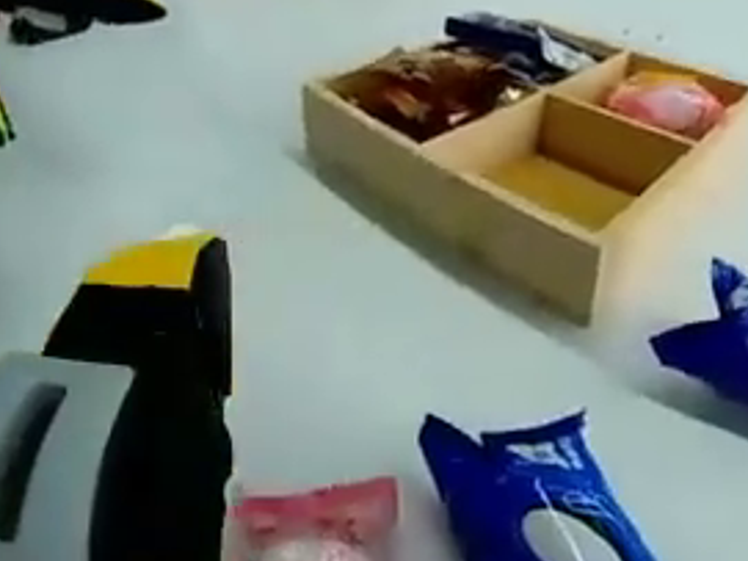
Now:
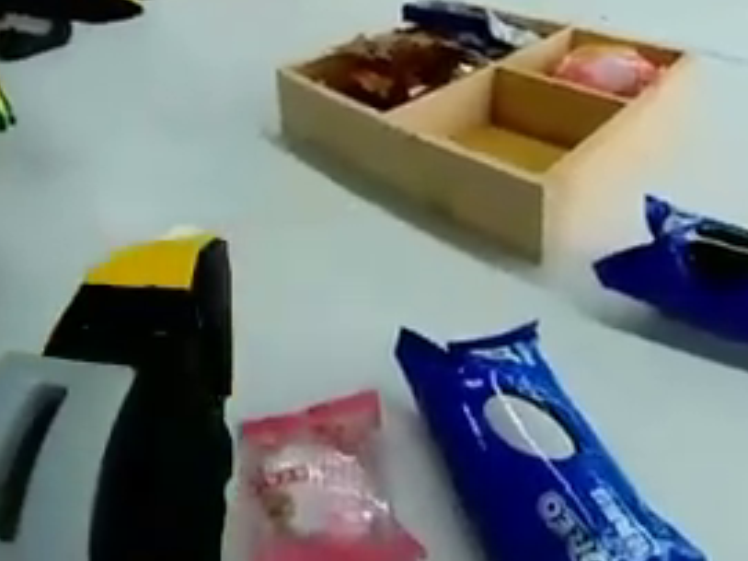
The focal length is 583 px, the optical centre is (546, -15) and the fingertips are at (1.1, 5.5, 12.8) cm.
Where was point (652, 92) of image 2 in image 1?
[718, 133]
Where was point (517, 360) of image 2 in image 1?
[563, 464]
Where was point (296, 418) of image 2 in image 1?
[301, 502]
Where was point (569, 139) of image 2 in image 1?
[627, 183]
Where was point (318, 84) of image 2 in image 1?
[349, 104]
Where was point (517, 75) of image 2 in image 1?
[569, 104]
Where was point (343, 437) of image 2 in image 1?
[353, 532]
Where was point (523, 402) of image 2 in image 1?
[570, 518]
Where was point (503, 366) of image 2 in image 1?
[548, 472]
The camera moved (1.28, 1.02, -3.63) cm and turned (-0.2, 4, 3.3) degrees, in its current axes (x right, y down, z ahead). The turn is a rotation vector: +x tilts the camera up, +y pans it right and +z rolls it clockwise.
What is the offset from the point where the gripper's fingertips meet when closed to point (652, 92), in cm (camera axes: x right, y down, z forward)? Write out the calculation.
In image 1: (718, 133)
Lens distortion: too large to triangulate
Depth by eye ≈ 33.6 cm
Right of the camera ≈ 6.3 cm
Down from the camera ≈ 6.3 cm
From the fingertips = (right, down, depth) - fingertips = (6.3, 6.3, 33.6) - (1.1, 5.5, 12.8) = (5.2, 0.8, 20.8) cm
Would closing now pinch that exact spot? no
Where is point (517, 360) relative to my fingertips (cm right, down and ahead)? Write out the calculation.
In image 1: (563, 464)
Lens distortion: too large to triangulate
Depth by eye ≈ 15.2 cm
Right of the camera ≈ -0.9 cm
Down from the camera ≈ 11.5 cm
From the fingertips = (right, down, depth) - fingertips = (-0.9, 11.5, 15.2) - (1.1, 5.5, 12.8) = (-2.0, 6.0, 2.4) cm
Would closing now pinch that exact spot? no
